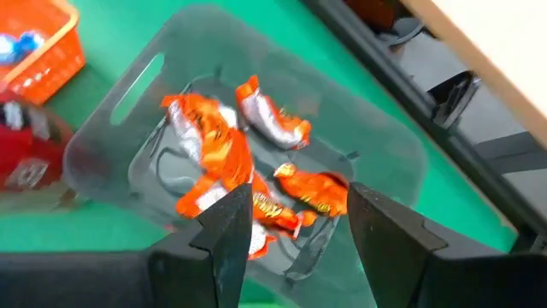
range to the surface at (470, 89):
10.6 in
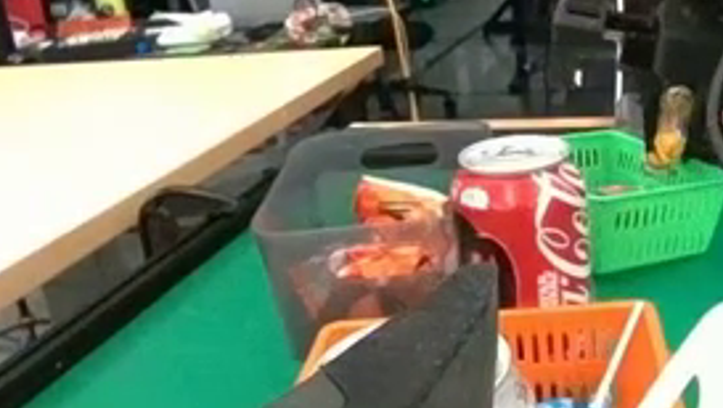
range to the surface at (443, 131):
25.0 in
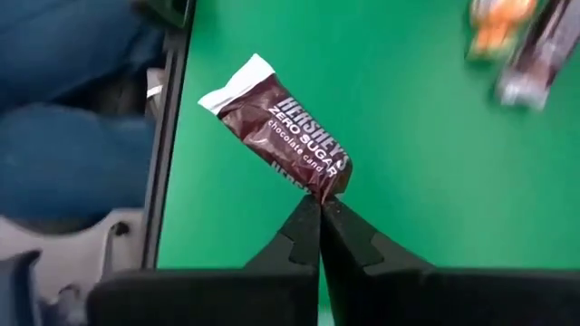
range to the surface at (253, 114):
4.1 in
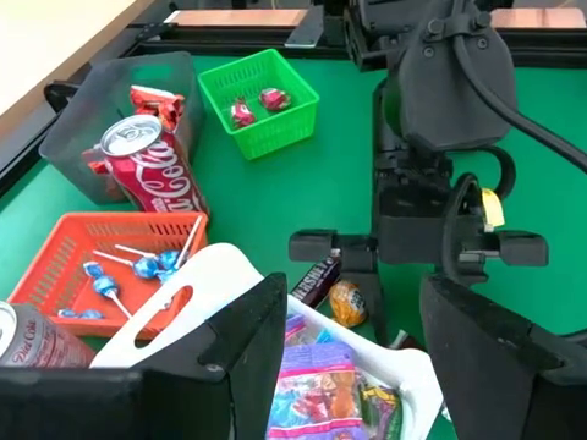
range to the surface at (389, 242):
9.6 in
